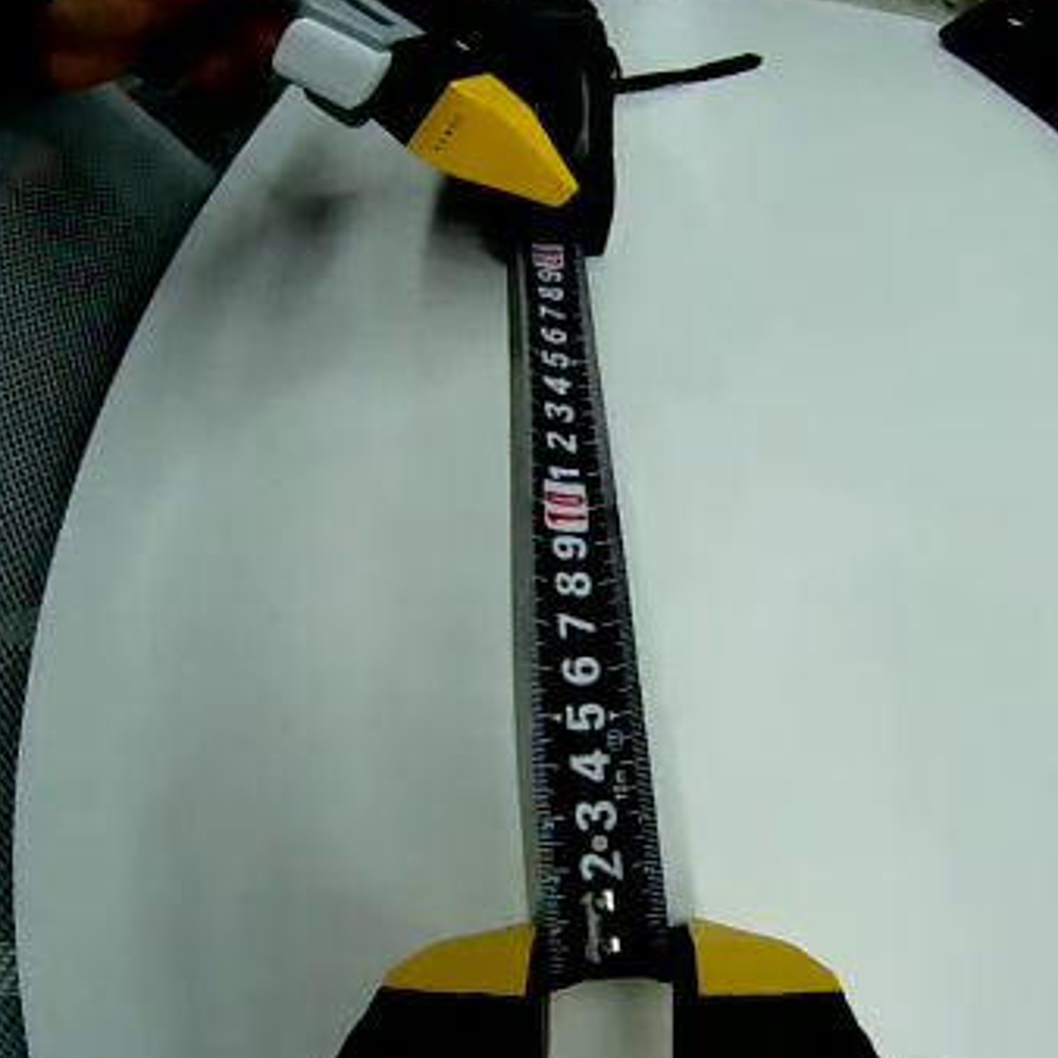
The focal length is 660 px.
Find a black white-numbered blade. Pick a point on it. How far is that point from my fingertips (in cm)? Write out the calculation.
Where the fingertips would meet: at (632, 899), depth ≈ 12.5 cm
Black white-numbered blade: at (602, 921), depth ≈ 10.6 cm
Forward = object depth - fingertip depth = 10.6 - 12.5 = -1.9 cm
Right of the fingertips ≈ -0.6 cm
Down from the fingertips ≈ -0.5 cm
Total distance = sqrt(forward^2 + right^2 + down^2) = sqrt((-1.9)^2 + (-0.6)^2 + (-0.5)^2) = 2.1 cm
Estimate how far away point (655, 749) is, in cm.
14.3
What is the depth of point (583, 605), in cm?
13.4
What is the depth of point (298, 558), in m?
0.163
